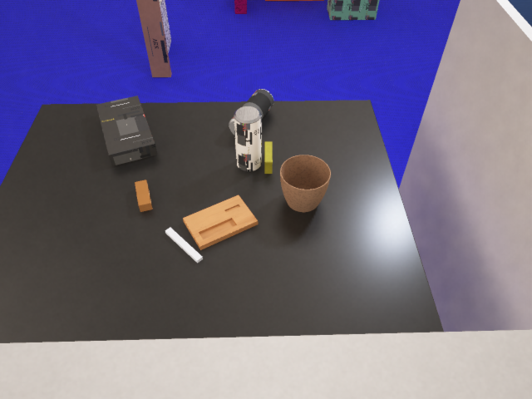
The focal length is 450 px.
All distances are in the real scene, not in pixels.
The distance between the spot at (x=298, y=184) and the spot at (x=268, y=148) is 4.1 in.
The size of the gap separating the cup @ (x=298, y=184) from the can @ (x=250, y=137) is 3.0 in.
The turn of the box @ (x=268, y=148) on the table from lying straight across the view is 90 deg.
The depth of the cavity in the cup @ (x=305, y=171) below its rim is 2.8 in.
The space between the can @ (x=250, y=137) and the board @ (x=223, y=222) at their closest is 2.9 in.
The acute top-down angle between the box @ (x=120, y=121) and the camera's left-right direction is 68 deg.
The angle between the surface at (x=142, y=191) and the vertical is 90 deg.
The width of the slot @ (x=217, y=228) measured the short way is 0.8 in.
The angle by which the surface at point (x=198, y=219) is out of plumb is 90 deg.
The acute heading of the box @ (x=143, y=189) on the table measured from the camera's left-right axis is 72 deg.
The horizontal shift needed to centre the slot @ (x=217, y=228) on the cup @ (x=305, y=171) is 7.1 in.
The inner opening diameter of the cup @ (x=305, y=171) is 3.6 in.
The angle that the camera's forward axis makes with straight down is 42 deg.
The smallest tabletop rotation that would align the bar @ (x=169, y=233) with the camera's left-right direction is 45 deg.
